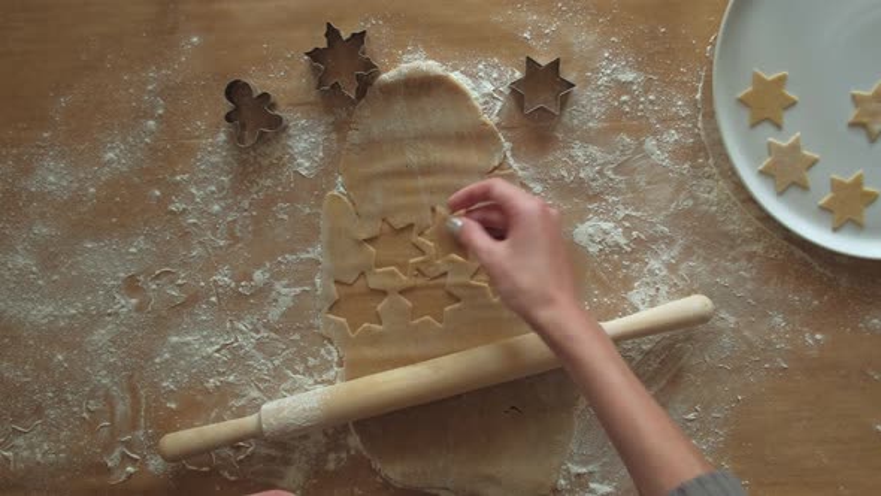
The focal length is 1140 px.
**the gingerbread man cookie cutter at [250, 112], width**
4.7cm wide.

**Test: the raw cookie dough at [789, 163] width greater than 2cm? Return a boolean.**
True

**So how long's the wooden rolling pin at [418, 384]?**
Approximately 41.7cm.

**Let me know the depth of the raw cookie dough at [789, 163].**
Roughly 87.3cm.

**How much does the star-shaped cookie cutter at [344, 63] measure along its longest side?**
My estimate is 6.4cm.

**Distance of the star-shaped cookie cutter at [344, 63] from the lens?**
89.7cm or so.

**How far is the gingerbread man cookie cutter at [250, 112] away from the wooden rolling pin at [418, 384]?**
I'd say 25.3cm.

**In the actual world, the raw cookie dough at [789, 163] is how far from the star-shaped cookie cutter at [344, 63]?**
Roughly 35.3cm in a straight line.

